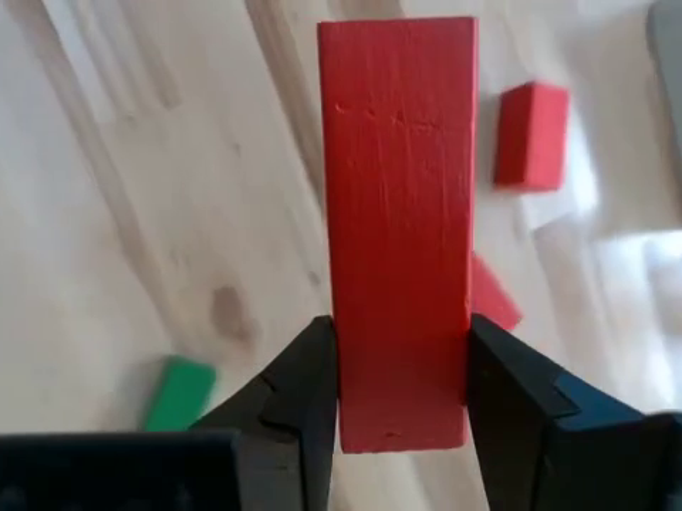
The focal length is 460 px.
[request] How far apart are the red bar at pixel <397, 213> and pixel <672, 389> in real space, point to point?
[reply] The estimated distance from pixel <672, 389> to the red bar at pixel <397, 213> is 38.9 cm.
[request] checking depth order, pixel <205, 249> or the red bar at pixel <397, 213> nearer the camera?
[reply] Pixel <205, 249> and the red bar at pixel <397, 213> differ in depth, and the closer of them is the red bar at pixel <397, 213>.
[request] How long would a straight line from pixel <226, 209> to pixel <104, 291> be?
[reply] As the crow flies, pixel <226, 209> to pixel <104, 291> is 7.0 cm.
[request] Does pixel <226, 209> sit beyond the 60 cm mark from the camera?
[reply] nope
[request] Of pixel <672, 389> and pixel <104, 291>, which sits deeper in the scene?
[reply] Of pixel <672, 389> and pixel <104, 291>, the one sitting further away is pixel <672, 389>.
